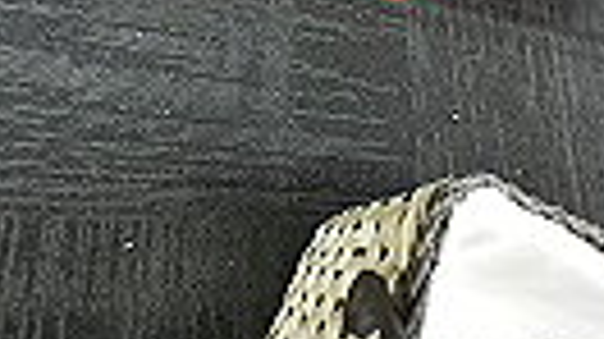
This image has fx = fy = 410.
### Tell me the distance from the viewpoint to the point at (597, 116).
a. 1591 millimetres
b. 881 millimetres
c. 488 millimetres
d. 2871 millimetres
c

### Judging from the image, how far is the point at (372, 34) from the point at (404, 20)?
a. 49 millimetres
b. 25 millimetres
a

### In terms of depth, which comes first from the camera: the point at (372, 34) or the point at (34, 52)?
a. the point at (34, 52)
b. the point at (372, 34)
a

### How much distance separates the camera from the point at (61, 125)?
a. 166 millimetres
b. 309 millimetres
b

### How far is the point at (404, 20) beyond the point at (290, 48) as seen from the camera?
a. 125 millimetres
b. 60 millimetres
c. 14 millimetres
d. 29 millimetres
b

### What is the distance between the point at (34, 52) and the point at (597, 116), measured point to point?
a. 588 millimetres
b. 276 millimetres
a

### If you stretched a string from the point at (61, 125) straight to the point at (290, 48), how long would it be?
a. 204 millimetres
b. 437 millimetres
a

